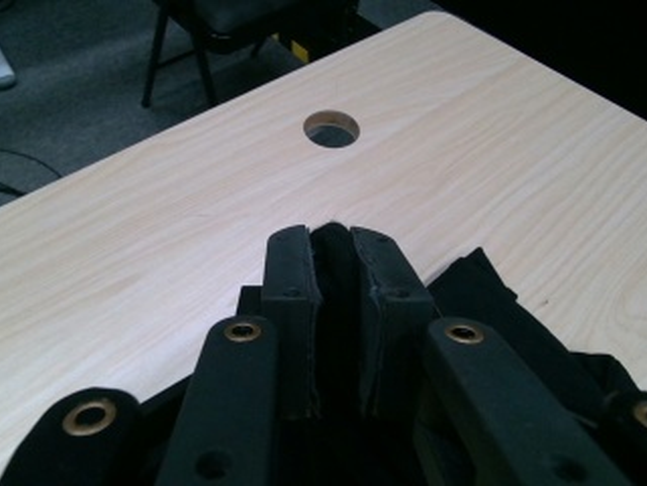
> Depth reading at the spot at (37, 156)?
115.3 cm.
> Depth reading at the spot at (334, 110)?
40.9 cm.
> Depth reading at the spot at (387, 333)?
8.1 cm.
